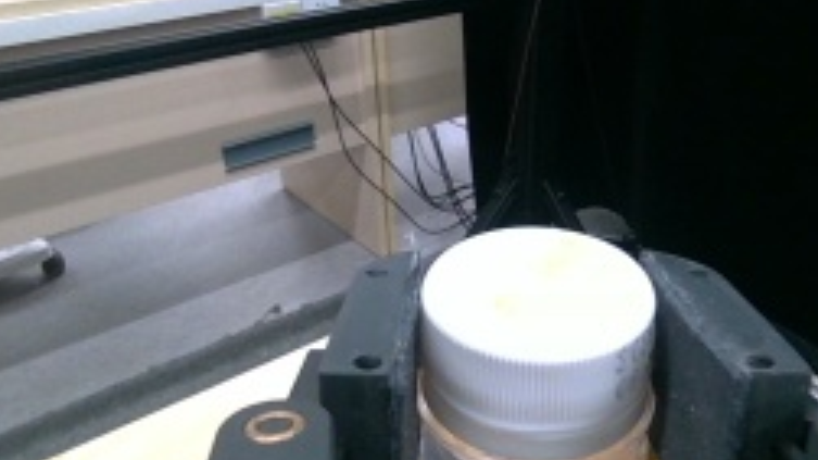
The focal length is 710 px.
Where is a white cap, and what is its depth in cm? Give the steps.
Pixel: (558, 376)
Endpoints: (422, 344), (650, 344)
Size in pixels = 650 - 422 = 228 px
True size ≈ 2.6 cm
Depth = focal length × true size / size in pixels = 710 × 2.6 / 228 = 8.1 cm
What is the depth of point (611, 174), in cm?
167.1
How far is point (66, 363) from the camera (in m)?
1.496
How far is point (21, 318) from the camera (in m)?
1.643
